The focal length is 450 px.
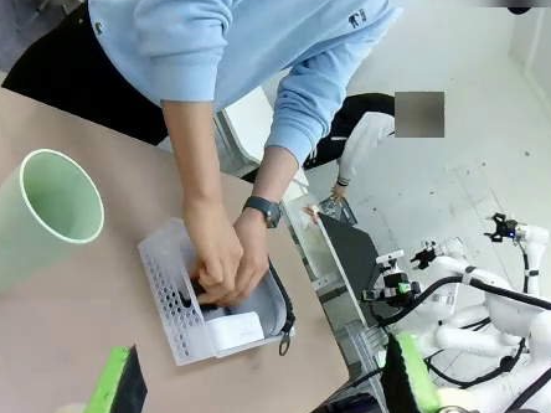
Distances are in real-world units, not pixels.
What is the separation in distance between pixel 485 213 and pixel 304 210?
167.1 cm

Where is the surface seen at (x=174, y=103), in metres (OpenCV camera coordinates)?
(-0.127, -0.132, 0.554)

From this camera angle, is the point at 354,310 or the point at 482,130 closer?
the point at 354,310

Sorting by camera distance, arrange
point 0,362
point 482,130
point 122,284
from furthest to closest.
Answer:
point 482,130 > point 122,284 > point 0,362

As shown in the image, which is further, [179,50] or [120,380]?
[179,50]

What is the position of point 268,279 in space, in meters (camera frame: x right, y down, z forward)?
(-0.011, 0.127, 0.777)

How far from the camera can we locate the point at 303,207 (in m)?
2.17

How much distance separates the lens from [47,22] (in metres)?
2.27

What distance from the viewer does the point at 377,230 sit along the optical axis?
3.42 metres

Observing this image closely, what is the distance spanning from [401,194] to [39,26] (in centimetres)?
277.0

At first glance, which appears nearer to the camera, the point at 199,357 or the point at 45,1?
the point at 199,357

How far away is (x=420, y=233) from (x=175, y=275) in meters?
2.93

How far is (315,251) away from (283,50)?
4.670 ft

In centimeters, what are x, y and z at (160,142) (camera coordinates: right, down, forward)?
(-25.3, -14.5, 97.1)

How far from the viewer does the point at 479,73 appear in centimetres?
329.4

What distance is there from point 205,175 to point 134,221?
0.18 m

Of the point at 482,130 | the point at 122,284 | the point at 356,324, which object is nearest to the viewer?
the point at 122,284

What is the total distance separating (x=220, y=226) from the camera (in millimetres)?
585

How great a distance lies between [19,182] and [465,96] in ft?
11.72

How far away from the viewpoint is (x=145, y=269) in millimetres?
640

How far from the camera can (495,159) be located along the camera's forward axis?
3.11 metres

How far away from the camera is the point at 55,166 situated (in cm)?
36.0

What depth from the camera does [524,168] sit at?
118.14 inches
